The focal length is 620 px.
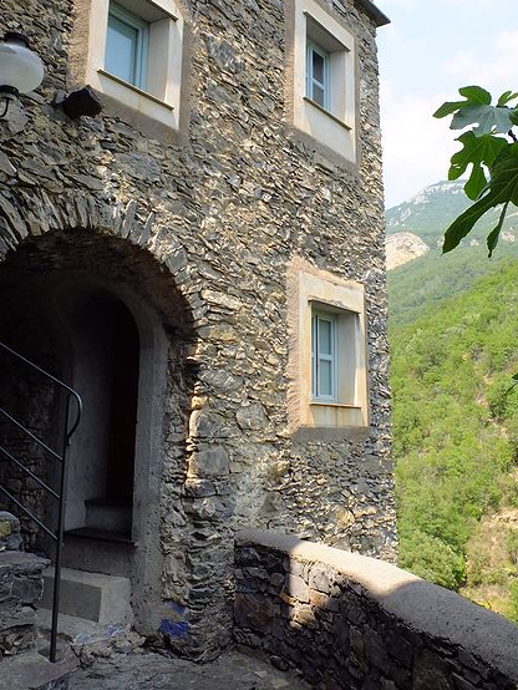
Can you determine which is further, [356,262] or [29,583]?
[356,262]

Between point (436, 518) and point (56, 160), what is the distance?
51.7 feet

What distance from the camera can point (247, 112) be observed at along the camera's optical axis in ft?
17.2

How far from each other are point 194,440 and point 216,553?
802mm

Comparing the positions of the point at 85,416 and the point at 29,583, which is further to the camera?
the point at 85,416

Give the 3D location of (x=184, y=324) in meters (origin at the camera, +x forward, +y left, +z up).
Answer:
(4.60, 0.54, 0.16)

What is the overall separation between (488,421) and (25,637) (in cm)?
1886

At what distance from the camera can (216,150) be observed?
4.90 metres

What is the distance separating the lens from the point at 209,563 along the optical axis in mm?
4476

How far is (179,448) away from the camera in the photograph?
457cm

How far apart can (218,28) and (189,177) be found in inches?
58.9

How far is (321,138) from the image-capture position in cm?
619

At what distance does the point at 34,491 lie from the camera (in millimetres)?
5437

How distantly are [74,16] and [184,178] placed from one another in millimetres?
1287

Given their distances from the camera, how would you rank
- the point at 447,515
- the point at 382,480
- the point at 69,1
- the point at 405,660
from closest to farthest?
the point at 405,660
the point at 69,1
the point at 382,480
the point at 447,515

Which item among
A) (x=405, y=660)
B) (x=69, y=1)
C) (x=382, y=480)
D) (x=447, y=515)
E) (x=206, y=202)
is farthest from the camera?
(x=447, y=515)

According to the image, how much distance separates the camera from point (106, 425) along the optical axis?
5606mm

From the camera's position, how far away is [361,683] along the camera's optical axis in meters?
3.29

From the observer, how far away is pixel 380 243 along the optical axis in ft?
22.8

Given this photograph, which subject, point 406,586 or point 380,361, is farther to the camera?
point 380,361

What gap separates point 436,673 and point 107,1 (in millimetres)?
4348

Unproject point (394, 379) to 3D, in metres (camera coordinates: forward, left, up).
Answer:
(24.06, -5.21, -1.29)

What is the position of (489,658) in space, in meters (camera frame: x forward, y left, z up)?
(2.38, -0.85, -1.15)
